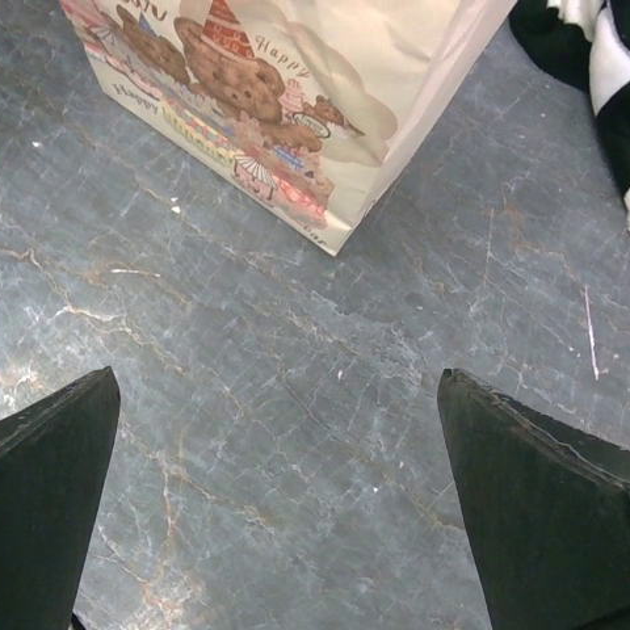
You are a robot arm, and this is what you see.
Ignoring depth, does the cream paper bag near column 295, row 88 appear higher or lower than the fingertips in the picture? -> higher
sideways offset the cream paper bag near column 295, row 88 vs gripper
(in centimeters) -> 0.7 centimetres to the right
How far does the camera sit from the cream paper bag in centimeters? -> 24.6 centimetres
